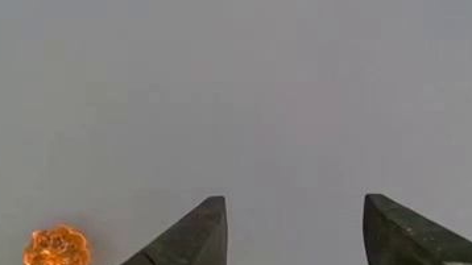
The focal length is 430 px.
**Question:** In the image from the wrist camera, what shift lines the gripper up on the orange pumpkin?
**Answer:** Left 3.3 inches and down 1.5 inches

**Question:** In the approach direction, what's the distance between the fingertips and the orange pumpkin?
**Answer:** 1.5 inches

